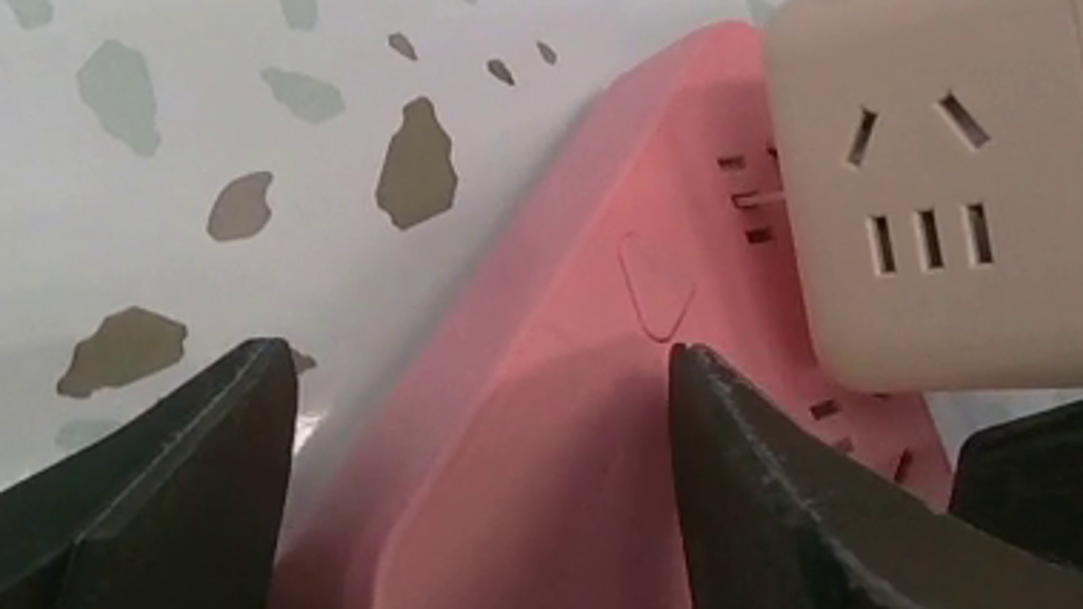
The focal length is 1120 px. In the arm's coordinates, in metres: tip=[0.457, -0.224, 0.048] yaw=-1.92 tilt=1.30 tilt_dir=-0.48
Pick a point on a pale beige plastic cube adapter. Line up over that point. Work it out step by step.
Pale beige plastic cube adapter: at (1047, 135)
Going straight down, the gripper lands at: (479, 364)
Error right in the image ≈ 0.049 m
Error up in the image ≈ 0.020 m
Image right, in the arm's axes = (cos(yaw), sin(yaw)) = (cos(-1.92), sin(-1.92)) = (-0.342, -0.940)
Image up, in the arm's axes = (-sin(yaw), cos(yaw)) = (0.940, -0.342)
Move = error right × image right + error up × image up = 0.049 × (-0.342, -0.940) + 0.020 × (0.940, -0.342) = (0.002, -0.053) m
New position = tip + move = (0.457, -0.224) + (0.002, -0.053) = (0.459, -0.277) m
Length of the move = √(0.002² + (-0.053)²) = 0.053 m
Lined up to begin with (within 0.02 m)? 0.053 ≥ 0.02, so no
